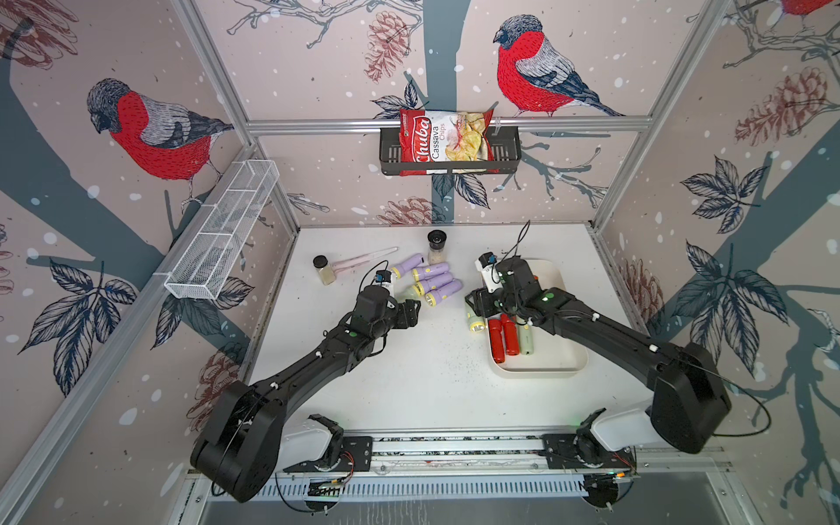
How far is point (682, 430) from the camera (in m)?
0.429
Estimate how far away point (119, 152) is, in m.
0.597
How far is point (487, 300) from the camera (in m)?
0.749
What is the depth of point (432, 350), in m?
0.914
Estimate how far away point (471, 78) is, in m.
0.889
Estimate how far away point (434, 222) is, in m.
1.272
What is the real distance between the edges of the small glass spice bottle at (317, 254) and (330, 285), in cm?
11.9
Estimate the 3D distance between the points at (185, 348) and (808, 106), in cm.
132.8
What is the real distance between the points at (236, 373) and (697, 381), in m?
1.063
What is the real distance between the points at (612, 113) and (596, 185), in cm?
26.3
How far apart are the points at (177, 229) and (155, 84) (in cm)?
30.9
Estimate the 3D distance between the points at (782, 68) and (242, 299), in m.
1.367
